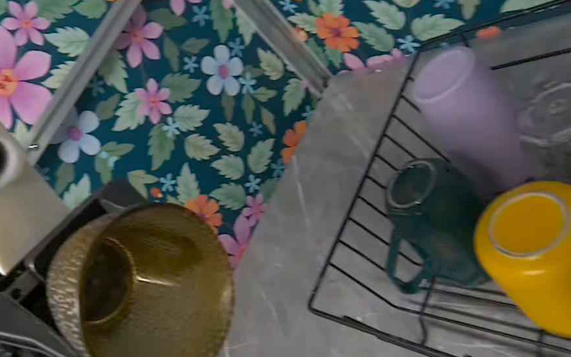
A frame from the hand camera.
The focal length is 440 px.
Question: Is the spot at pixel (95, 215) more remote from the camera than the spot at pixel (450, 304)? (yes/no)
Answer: no

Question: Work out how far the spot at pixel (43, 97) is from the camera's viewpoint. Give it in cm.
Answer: Its depth is about 65.9 centimeters.

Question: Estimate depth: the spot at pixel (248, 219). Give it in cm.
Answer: The camera is 89.1 centimeters from the spot at pixel (248, 219).

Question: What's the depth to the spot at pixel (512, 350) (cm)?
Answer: It's about 41.4 centimeters away.

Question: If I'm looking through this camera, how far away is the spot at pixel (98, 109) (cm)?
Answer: The depth is 71.4 centimeters.

